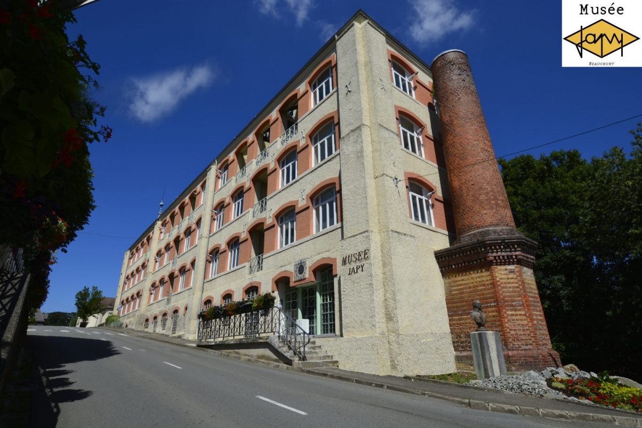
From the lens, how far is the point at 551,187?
752 inches

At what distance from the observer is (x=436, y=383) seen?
31.3 feet

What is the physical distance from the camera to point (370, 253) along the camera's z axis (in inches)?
457

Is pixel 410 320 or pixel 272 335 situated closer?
pixel 410 320

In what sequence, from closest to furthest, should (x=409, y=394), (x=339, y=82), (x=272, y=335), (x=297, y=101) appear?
(x=409, y=394), (x=272, y=335), (x=339, y=82), (x=297, y=101)

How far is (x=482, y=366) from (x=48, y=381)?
1107cm

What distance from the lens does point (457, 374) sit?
10.9m

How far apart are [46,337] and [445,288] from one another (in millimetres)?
23343

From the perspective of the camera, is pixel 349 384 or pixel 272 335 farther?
pixel 272 335

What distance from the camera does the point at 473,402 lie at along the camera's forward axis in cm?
723

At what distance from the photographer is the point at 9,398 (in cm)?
660

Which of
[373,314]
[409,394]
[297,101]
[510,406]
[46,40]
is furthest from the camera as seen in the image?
[297,101]

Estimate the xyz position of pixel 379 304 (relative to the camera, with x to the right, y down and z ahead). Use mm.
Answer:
(1844, 2838, 11078)

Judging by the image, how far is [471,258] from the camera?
40.1 feet

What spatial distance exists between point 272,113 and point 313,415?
61.3 ft

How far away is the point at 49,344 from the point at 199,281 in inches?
345

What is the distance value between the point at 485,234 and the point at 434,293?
2808 mm

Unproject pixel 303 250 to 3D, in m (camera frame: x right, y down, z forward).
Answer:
(-0.75, 1.56, 15.16)

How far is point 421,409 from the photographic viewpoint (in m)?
6.62

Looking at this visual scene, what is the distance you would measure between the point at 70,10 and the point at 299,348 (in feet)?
36.6

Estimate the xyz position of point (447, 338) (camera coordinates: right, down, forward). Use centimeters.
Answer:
(432, 426, 1201)

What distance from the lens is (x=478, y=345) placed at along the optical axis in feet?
32.4

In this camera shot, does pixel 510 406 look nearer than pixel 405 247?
Yes
